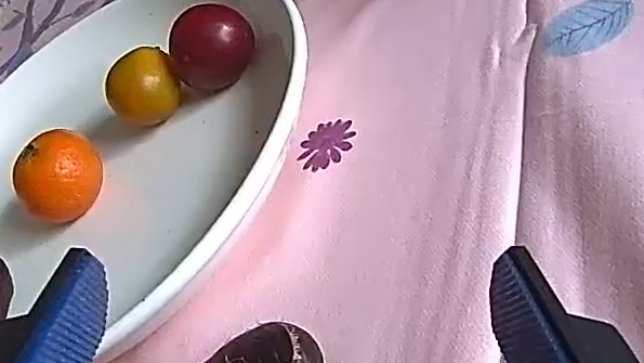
Q: Is the yellow fruit at (x=143, y=88) narrow enough to fit between gripper fingers that open to 9 centimetres? True or false?
A: true
Q: Picture-wise, does getting the yellow fruit at (x=143, y=88) to the white plate at (x=185, y=181) require moving it down or up?
A: down
Q: Would the white plate at (x=185, y=181) need to be nudged right or left to be horizontally centred in the image?
A: right
